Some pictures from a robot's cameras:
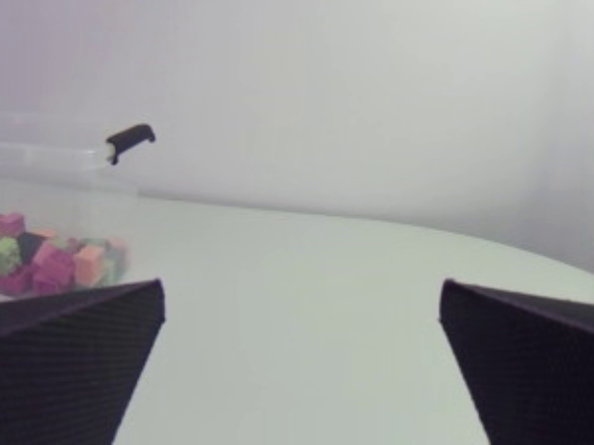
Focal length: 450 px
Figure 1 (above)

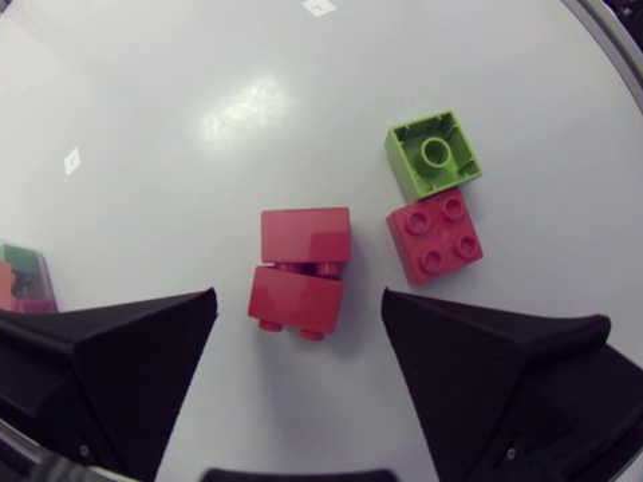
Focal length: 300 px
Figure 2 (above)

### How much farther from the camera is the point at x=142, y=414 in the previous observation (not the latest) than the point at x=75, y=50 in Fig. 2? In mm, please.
156

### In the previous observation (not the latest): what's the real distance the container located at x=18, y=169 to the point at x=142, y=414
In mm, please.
241

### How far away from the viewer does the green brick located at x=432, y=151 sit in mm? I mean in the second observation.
123

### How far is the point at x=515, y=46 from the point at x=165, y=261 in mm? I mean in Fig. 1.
697

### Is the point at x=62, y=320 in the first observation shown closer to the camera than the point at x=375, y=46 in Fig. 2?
yes

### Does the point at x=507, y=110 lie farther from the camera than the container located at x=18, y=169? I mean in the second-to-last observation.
yes

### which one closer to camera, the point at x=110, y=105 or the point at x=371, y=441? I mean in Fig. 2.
point at x=371, y=441

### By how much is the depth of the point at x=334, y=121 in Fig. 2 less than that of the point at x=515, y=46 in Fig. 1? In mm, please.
575

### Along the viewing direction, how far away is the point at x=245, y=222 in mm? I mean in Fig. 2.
140

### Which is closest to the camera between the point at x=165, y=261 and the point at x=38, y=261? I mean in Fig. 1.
point at x=38, y=261

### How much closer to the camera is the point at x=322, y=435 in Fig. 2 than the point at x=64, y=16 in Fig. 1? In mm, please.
569

